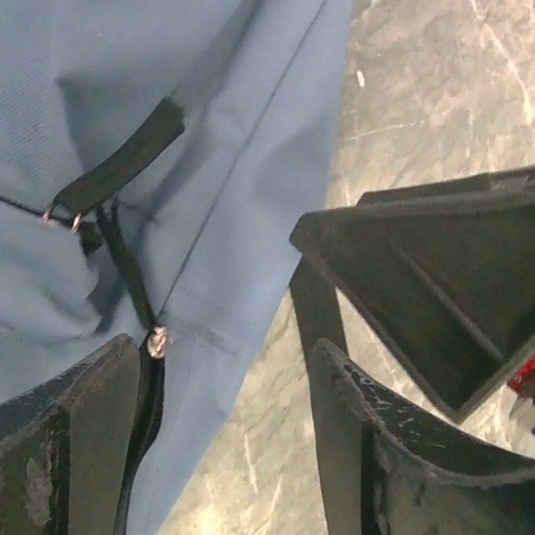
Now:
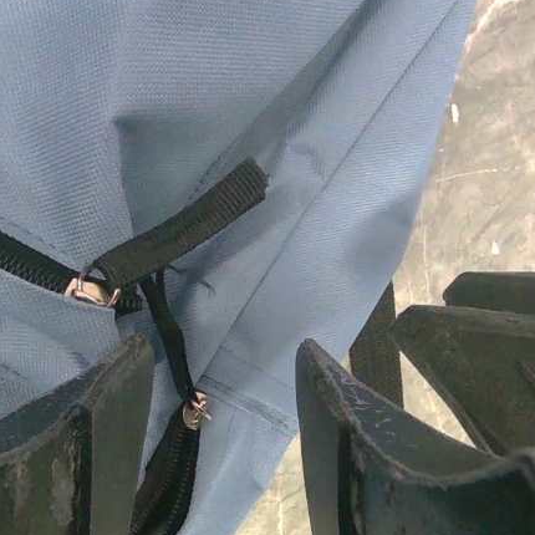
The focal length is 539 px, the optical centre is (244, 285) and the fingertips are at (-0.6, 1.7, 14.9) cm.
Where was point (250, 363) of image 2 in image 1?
[203, 299]
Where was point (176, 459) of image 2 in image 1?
[146, 388]
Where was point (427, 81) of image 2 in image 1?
[324, 47]
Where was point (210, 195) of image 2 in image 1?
[142, 132]
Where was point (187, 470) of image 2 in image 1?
[156, 397]
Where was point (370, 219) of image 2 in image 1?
[288, 160]
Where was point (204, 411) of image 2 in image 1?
[166, 341]
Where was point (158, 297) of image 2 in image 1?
[115, 234]
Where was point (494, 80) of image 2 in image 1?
[392, 47]
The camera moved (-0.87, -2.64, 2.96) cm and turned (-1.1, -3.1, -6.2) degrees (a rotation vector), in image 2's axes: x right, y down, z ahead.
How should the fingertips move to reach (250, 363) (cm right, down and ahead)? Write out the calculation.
Match in image 1: (203, 299)
Lens distortion: small
Corrected for the turn = (203, 299) rotated by (1.1, 3.1, 6.2) degrees = (231, 286)
Parallax in y = 286 − 363 = -77 px
Pixels from centre = 286 − 285 = 1 px
Depth = (focal length × move down − pixels from centre × move ahead) ÷ parallax = (539 × (-2.64) − 1 × 2.96) ÷ (-77) = (-1422.96 − 2.96) ÷ (-77) = -1425.92 ÷ (-77) = 18.5 cm
Right of the camera = (x − centre x) × depth ÷ focal length = (250 − 244) × 18.5 ÷ 539 = 0.2 cm
Down from the camera = (y − centre y) × depth ÷ focal length = (363 − 285) × 18.5 ÷ 539 = 2.7 cm
Offset = (right, down, depth) − fingertips = (0.2, 2.7, 18.5) − (-0.6, 1.7, 14.9) = (0.8, 1.0, 3.6) cm
If I closed now, would that point be between the fingertips? no
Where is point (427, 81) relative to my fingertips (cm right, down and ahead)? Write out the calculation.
Match in image 1: (324, 47)
Lens distortion: small
Corrected for the turn = (324, 47) rotated by (1.1, 3.1, 6.2) degrees = (381, 44)
Parallax in x = 381 − 427 = -46 px
Pixels from centre = 381 − 244 = 137 px
Depth = (focal length × move right − pixels from centre × move ahead) ÷ parallax = (539 × (-0.87) − 137 × 2.96) ÷ (-46) = (-468.93 − 405.52) ÷ (-46) = -874.45 ÷ (-46) = 19.0 cm
Right of the camera = (x − centre x) × depth ÷ focal length = (427 − 244) × 19.0 ÷ 539 = 6.5 cm
Down from the camera = (y − centre y) × depth ÷ focal length = (81 − 285) × 19.0 ÷ 539 = -7.2 cm
Offset = (right, down, depth) − fingertips = (6.5, -7.2, 19.0) − (-0.6, 1.7, 14.9) = (7.1, -8.9, 4.1) cm
If I closed now, would that point be between the fingertips? no
